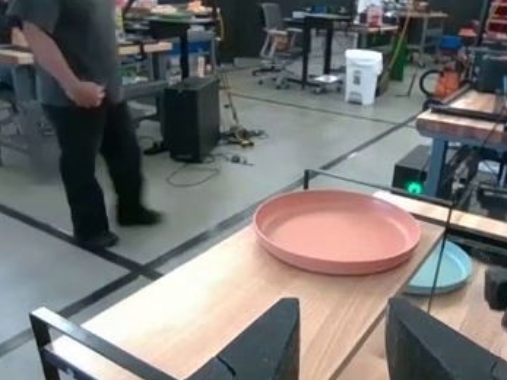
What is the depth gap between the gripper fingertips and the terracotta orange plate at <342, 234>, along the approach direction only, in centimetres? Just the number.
42.6

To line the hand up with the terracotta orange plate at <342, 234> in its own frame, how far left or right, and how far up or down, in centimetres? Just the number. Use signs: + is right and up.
[3.1, -13.0]

